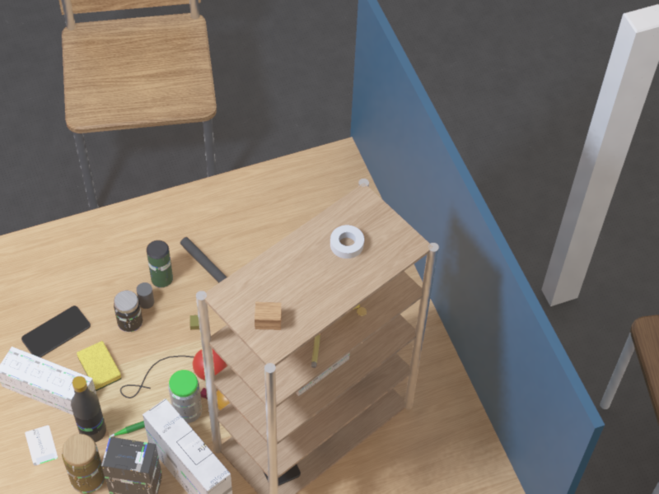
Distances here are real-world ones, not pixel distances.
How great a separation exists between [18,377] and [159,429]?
38.0 cm

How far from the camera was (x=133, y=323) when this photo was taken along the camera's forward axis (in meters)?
3.081

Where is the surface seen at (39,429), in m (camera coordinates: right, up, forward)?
(-0.647, -0.407, 2.971)

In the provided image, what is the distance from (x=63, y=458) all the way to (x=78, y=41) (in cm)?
166.2

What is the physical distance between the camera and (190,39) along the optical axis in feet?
13.326

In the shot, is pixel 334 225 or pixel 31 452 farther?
pixel 31 452

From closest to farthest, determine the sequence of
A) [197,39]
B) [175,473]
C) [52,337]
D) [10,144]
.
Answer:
[175,473]
[52,337]
[197,39]
[10,144]

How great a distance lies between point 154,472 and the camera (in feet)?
9.219

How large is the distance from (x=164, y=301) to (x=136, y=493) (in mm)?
510

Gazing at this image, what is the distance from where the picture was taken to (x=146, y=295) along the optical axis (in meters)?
3.105

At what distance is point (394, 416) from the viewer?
301.1 centimetres

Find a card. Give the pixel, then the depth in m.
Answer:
(41, 445), 2.949 m

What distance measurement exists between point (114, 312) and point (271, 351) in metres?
0.818

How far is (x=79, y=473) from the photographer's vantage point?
9.179 feet

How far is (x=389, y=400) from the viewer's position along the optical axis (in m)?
3.022

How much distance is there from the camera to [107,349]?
120.51 inches

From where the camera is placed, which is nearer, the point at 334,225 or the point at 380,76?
the point at 334,225

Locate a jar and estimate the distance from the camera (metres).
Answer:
[128,311], 3.037 metres

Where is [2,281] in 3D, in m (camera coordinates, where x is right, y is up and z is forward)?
(-0.780, -0.084, 3.183)
